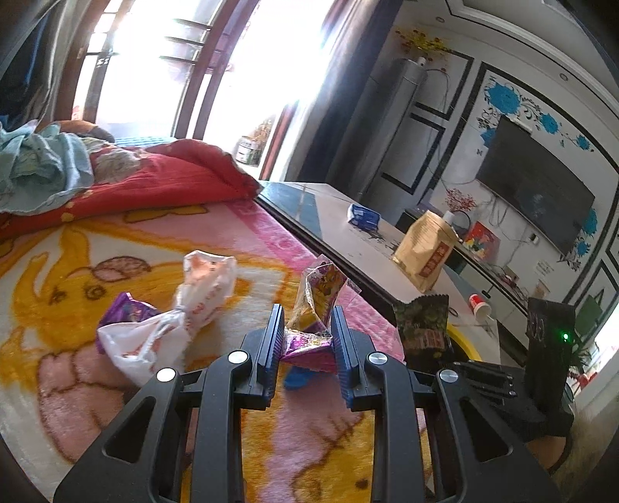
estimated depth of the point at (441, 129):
6.2 ft
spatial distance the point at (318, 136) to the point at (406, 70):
3.8 ft
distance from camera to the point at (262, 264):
1.2 ft
